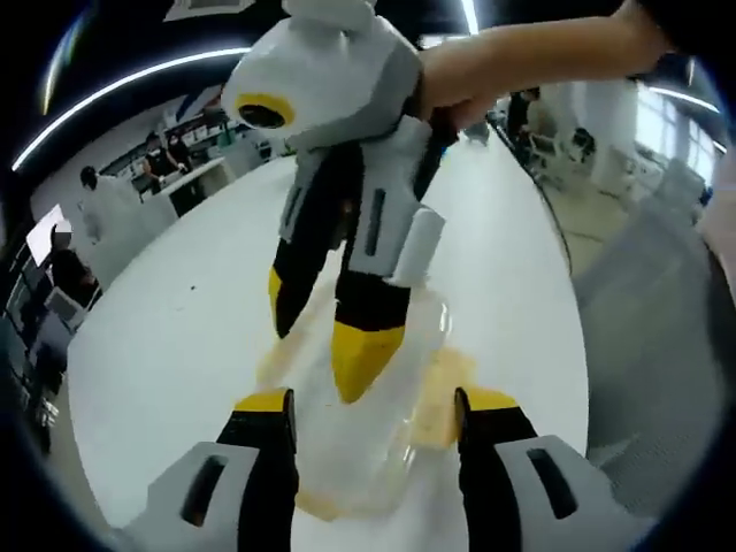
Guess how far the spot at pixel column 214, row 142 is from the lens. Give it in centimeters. 271.7
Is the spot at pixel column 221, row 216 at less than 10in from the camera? No.
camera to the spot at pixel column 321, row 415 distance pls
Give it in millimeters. 189
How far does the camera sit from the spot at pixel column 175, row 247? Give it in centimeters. 53.0
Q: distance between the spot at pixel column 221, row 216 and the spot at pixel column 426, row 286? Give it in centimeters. 64.3
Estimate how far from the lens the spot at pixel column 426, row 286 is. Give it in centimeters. 29.1
